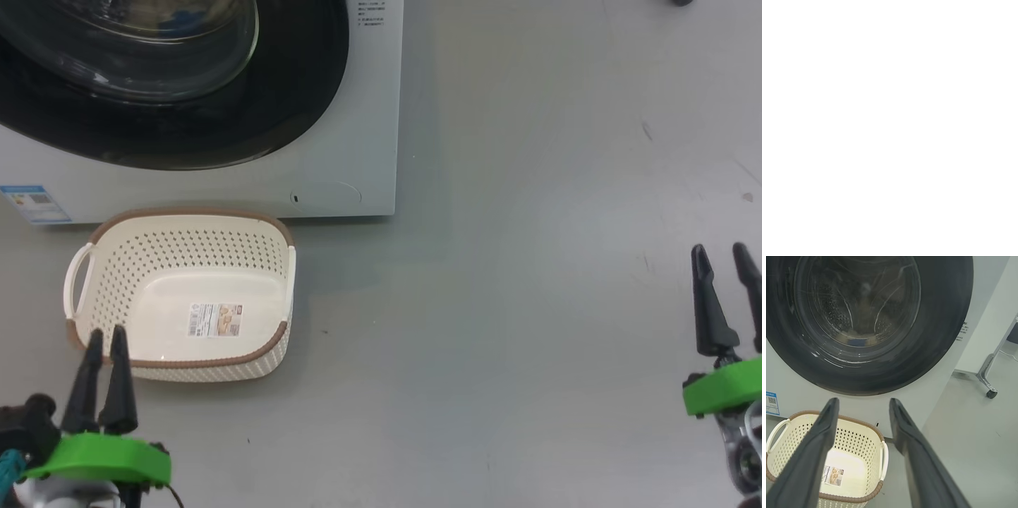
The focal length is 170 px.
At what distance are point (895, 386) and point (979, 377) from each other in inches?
39.26

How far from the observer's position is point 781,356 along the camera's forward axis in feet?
1.33

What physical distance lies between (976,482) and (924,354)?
1.638 feet

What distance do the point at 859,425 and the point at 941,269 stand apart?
1.424 feet

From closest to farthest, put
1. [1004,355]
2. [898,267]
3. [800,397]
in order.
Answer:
[898,267] → [800,397] → [1004,355]

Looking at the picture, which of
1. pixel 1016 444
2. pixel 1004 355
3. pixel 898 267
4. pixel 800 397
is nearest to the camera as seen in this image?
pixel 898 267

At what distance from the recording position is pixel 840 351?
1.528 feet

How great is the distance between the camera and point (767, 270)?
0.30m

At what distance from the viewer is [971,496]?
1.892ft

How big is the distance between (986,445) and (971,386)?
19.92 inches

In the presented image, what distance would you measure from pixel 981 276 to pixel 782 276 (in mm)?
418

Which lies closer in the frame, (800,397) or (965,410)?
(800,397)

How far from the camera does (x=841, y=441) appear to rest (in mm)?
539

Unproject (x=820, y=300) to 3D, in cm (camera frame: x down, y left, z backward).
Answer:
(-20.4, 17.6, -39.9)

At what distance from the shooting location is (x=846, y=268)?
14.22 inches

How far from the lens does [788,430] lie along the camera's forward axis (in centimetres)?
44.5

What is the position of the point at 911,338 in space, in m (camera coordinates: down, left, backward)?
(-0.104, -0.046, -0.418)

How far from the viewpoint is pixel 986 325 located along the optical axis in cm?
109.7

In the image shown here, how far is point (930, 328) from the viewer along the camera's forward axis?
39.3 centimetres

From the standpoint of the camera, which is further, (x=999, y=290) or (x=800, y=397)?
(x=999, y=290)

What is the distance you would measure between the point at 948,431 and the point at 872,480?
46.6 centimetres

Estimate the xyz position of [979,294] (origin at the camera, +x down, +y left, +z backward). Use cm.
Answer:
(-18.7, -18.5, -38.6)

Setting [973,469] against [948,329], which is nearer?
[948,329]
